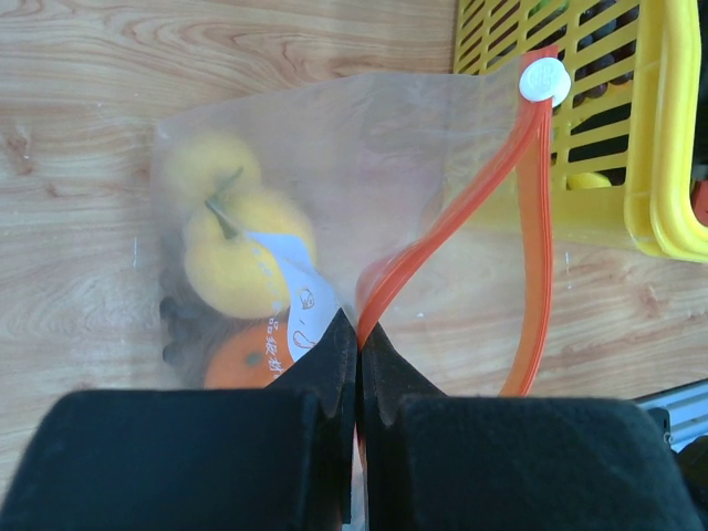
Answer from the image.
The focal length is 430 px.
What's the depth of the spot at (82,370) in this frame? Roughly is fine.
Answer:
around 31 centimetres
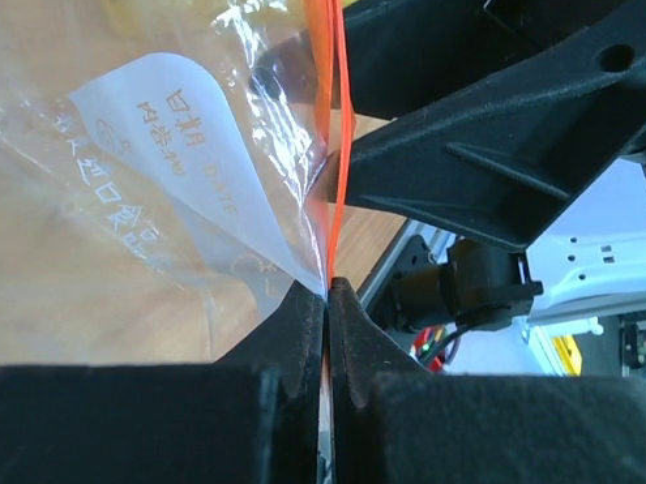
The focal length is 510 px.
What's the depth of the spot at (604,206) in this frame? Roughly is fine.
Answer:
around 45 centimetres
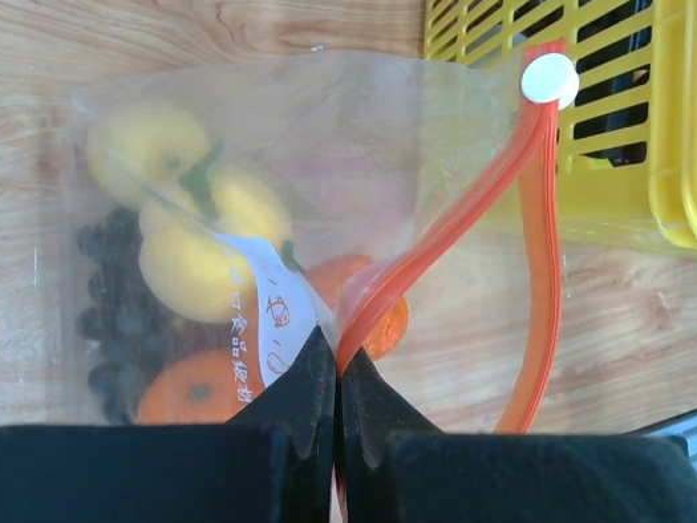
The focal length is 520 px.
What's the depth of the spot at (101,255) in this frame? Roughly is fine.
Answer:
around 31 centimetres
